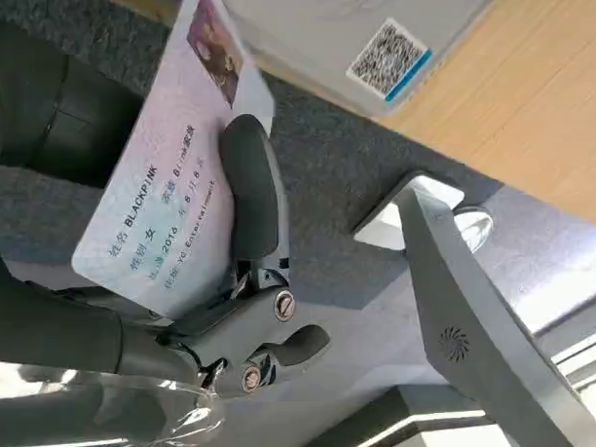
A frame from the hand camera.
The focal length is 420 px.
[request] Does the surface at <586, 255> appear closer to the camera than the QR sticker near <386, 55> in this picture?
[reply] Nope
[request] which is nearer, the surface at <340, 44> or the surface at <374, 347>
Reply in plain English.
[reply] The surface at <340, 44>, it seems.
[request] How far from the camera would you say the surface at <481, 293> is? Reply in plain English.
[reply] It's about 1.28 metres away.
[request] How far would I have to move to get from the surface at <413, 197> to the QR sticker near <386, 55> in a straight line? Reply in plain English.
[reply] Best guess: 1.31 metres.
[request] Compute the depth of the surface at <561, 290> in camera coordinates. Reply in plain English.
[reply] 2.61 metres or so.
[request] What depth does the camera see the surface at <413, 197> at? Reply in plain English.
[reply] Roughly 1.41 metres.
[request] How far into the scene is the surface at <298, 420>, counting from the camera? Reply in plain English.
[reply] It's roughly 2.99 metres from the lens.
